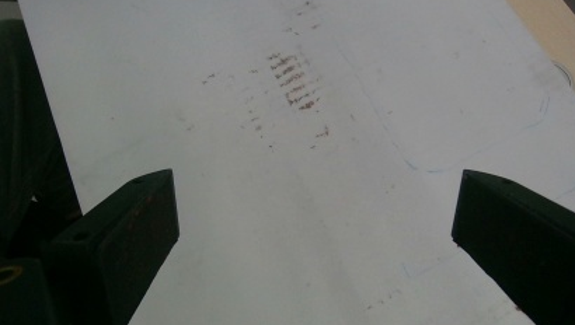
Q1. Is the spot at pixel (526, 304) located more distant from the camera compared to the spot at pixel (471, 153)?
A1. no

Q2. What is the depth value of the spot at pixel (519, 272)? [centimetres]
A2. 7.3

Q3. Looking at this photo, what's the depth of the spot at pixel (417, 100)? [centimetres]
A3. 31.5

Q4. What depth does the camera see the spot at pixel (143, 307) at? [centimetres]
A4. 26.3

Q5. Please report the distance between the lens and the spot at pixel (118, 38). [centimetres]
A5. 32.6

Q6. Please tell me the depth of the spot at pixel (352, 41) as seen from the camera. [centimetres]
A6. 33.0

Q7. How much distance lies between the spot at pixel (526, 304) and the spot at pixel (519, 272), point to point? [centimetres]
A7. 0.7

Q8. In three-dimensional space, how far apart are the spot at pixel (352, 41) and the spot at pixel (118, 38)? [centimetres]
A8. 25.3

